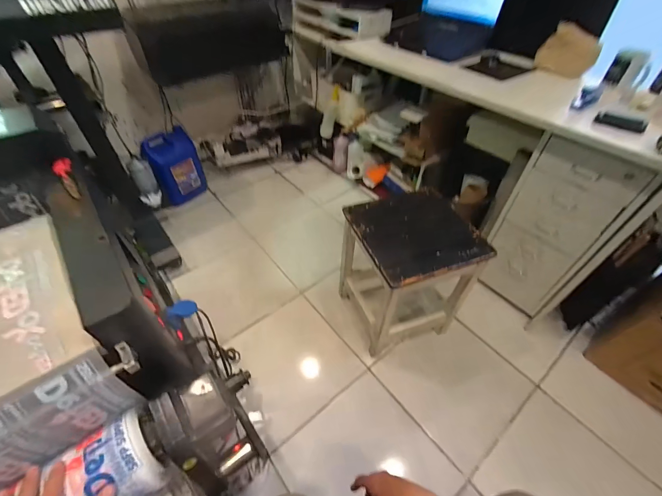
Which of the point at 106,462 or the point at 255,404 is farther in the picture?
the point at 255,404

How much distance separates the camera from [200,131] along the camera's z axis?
5.520 feet

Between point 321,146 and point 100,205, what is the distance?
4.251ft

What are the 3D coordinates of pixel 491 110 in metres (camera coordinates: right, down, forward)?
(0.580, -0.497, 1.104)

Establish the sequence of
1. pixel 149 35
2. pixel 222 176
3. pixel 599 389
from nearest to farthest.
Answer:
1. pixel 599 389
2. pixel 149 35
3. pixel 222 176

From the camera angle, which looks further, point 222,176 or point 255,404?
point 222,176

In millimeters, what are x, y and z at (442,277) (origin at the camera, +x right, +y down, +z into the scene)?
(367, 97, 1011)

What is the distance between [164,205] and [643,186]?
175.3 cm

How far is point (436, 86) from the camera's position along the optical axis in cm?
122.0

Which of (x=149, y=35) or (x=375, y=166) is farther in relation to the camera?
(x=375, y=166)

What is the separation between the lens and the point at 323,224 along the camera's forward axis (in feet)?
5.061

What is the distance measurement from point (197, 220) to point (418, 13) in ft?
4.510

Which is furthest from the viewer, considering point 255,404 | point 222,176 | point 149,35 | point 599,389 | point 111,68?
point 222,176

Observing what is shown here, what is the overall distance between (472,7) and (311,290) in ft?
4.089

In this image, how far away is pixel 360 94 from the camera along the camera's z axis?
1464mm

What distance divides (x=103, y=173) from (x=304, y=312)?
912 millimetres

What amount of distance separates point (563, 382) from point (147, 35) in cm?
207.1

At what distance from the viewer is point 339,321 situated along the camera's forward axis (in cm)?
115.6

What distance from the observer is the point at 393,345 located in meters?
1.032

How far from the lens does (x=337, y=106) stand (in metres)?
1.514

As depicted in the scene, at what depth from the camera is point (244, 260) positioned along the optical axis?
1371 millimetres

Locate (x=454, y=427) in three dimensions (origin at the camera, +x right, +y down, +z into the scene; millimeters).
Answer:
(393, 574, 976)

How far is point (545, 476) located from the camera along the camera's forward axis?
3.936ft
